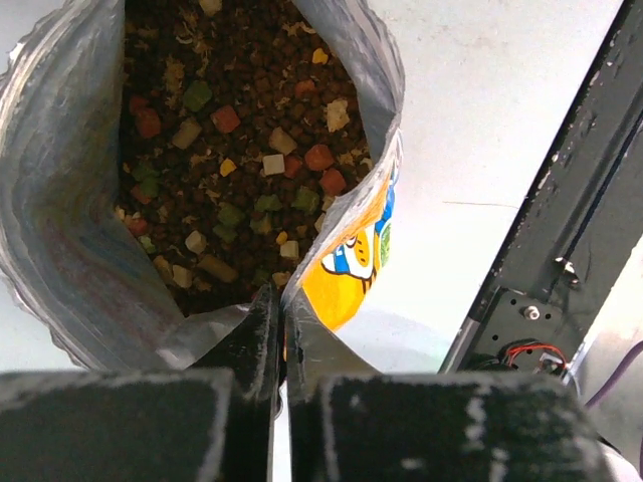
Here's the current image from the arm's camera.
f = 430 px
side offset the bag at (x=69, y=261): 83 millimetres left.
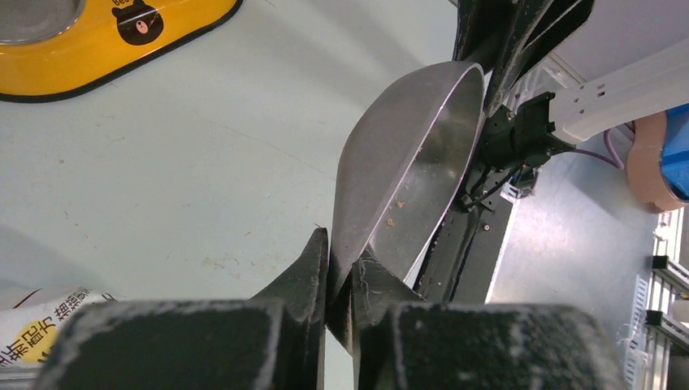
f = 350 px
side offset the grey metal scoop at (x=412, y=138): 26 millimetres right.
